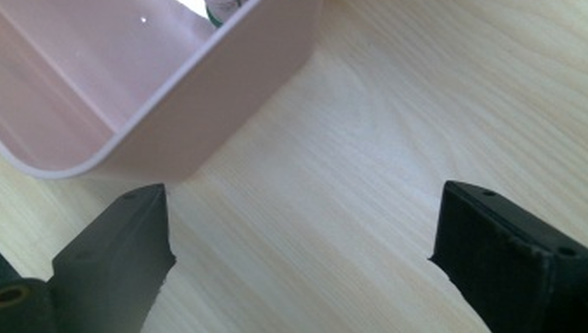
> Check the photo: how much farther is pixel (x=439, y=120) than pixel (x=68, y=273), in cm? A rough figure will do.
approx. 19cm
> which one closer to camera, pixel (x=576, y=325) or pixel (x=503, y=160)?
pixel (x=576, y=325)
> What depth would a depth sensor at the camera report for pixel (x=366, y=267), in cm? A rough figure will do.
approx. 25cm
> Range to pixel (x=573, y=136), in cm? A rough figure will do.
approx. 25cm
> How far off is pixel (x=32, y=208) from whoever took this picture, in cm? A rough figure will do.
approx. 25cm
